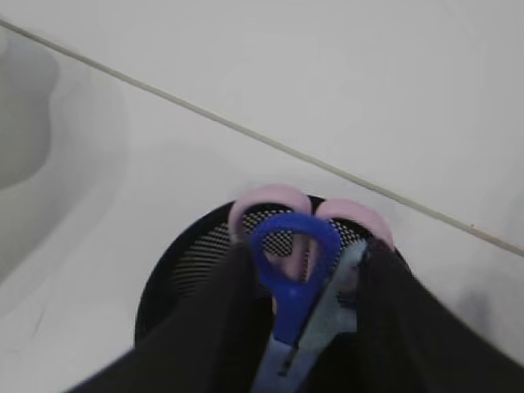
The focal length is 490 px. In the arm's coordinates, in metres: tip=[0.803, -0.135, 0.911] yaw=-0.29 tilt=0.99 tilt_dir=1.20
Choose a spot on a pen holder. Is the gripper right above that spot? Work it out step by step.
Pen holder: pixel (188, 267)
Spot straight below the gripper: (292, 291)
Gap right in the image ≈ -0.031 m
Gap up in the image ≈ 0.009 m
Image right, in the arm's axes = (cos(yaw), sin(yaw)) = (cos(-0.29), sin(-0.29)) = (0.958, -0.286)
Image up, in the arm's axes = (-sin(yaw), cos(yaw)) = (0.286, 0.958)
Move = gap right * image right + gap up * image up = -0.031 * (0.958, -0.286) + 0.009 * (0.286, 0.958) = (-0.027, 0.017) m
Target = tip + move = (0.803, -0.135) + (-0.027, 0.017) = (0.776, -0.118) m
Distance to move = sqrt((-0.027)^2 + 0.017^2) = 0.032 m
Lined up (within 0.02 m)? 0.032 >= 0.02, so no
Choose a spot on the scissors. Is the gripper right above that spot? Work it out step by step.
Scissors: pixel (293, 271)
Spot straight below the gripper: (292, 291)
Gap right in the image ≈ 0.000 m
Gap up in the image ≈ 0.005 m
Image right, in the arm's axes = (cos(yaw), sin(yaw)) = (cos(-0.29), sin(-0.29)) = (0.958, -0.286)
Image up, in the arm's axes = (-sin(yaw), cos(yaw)) = (0.286, 0.958)
Move = gap right * image right + gap up * image up = 0.000 * (0.958, -0.286) + 0.005 * (0.286, 0.958) = (0.001, 0.005) m
Target = tip + move = (0.803, -0.135) + (0.001, 0.005) = (0.804, -0.130) m
Distance to move = sqrt(0.001^2 + 0.005^2) = 0.005 m
Lined up (within 0.02 m)? 0.005 < 0.02, so yes
